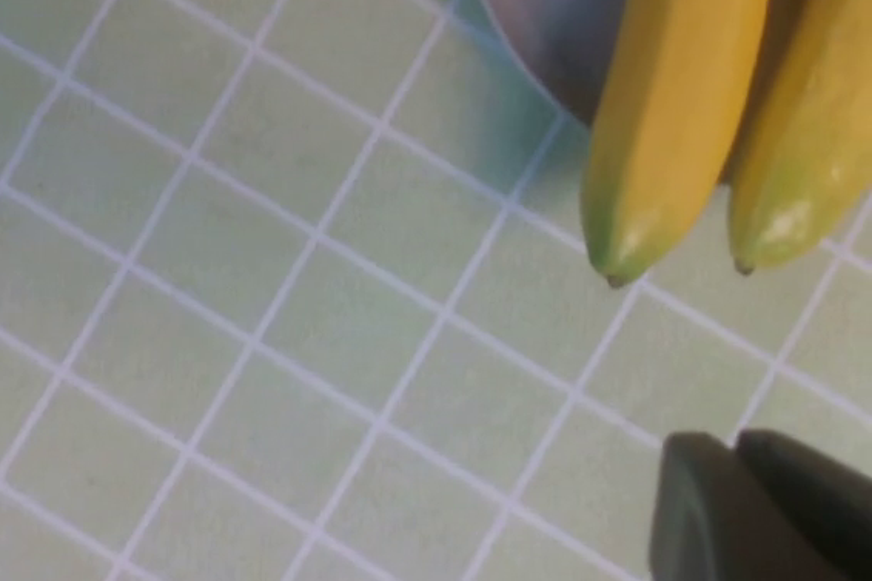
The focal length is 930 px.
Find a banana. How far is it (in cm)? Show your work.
Pixel: (678, 82)
Endpoints: (603, 95), (739, 124)
Apparent size = √((739 - 603)² + (124 - 95)²) = 139 px
Real size ≈ 3.5 cm
Depth = focal length · real size / apparent size = 930 · 3.5 / 139 = 23.4 cm
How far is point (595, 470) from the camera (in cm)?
29.1
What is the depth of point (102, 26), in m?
0.300
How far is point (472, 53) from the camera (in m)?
0.295
